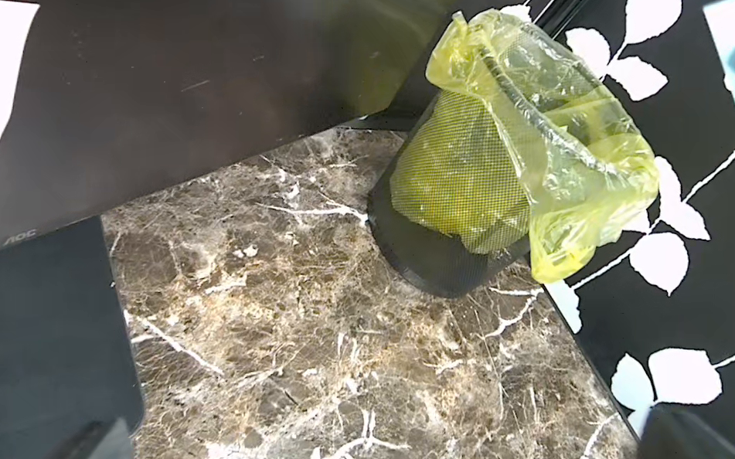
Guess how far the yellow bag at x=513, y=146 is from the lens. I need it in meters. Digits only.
0.49

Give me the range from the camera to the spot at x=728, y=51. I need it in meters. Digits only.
0.31

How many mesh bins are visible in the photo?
There is one mesh bin visible.

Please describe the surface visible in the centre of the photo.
The surface is brown and marble-patterned, with white and tan veins.

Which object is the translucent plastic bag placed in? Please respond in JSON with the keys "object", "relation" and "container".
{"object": "translucent plastic bag", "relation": "in", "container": "black mesh bin"}

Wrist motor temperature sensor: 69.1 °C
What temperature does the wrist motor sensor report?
69.1 °C

